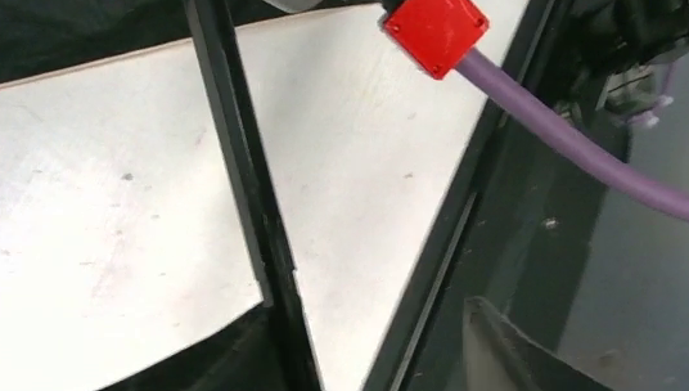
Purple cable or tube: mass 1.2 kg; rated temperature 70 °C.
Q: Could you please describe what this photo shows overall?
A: A pale, scuffed flat surface is crossed by dark bars or rails, with blurry dark shapes along the bottom edge. At the top right, a red square-faced piece with small screws or holes is joined to a thick purple cable or tube. The right side is darker, with some dim, unclear items and a grey area beyond.
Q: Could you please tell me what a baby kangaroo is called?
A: A joey
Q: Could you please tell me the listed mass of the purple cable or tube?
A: Its listed mass is 1.2 kg.
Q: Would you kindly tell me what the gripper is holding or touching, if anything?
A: Nothing that can be clearly seen
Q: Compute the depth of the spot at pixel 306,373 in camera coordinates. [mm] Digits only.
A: 124
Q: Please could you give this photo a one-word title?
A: Framework
